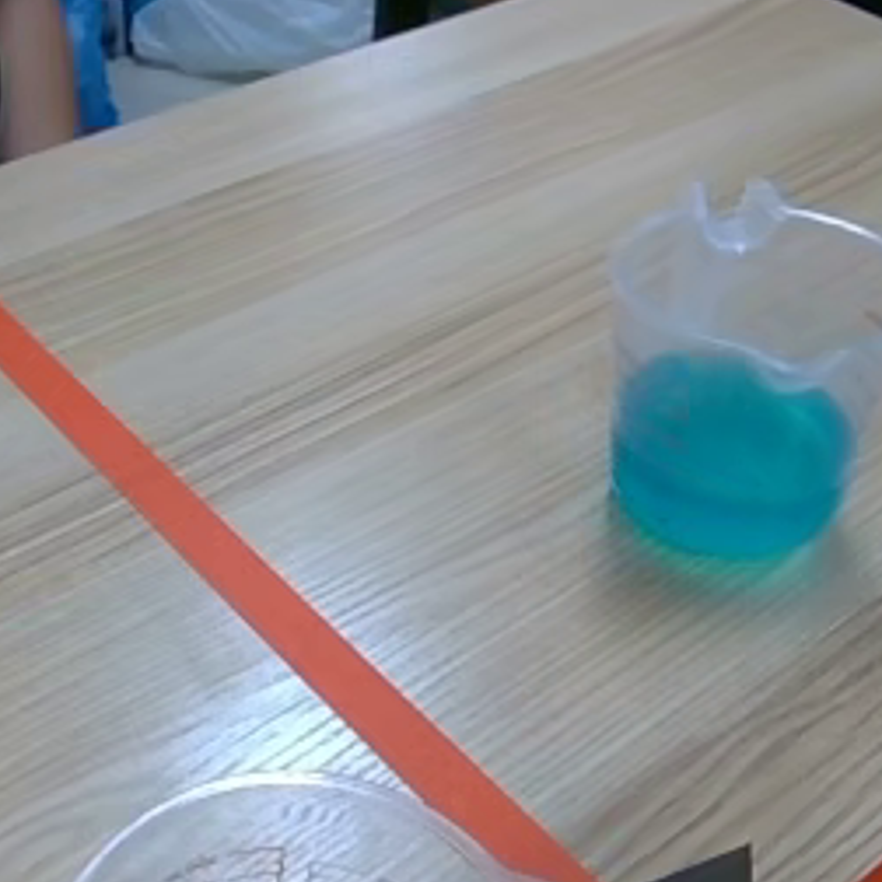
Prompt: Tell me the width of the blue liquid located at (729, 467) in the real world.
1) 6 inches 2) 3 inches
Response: 2

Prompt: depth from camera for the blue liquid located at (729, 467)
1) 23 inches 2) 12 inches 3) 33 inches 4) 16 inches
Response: 4

